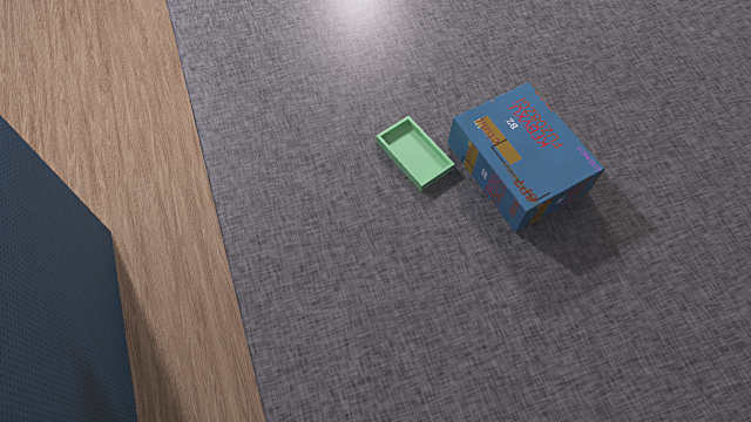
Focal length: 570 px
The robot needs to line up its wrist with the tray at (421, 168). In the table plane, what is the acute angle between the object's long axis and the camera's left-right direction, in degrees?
about 53 degrees
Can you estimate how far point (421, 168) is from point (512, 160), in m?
about 0.093 m
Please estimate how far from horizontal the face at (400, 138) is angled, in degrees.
about 0 degrees
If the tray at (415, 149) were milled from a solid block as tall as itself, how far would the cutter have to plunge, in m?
about 0.008 m
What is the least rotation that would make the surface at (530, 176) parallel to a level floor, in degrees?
about 0 degrees
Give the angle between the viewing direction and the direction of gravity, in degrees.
about 27 degrees
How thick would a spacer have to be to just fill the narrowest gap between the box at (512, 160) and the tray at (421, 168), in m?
about 0.012 m
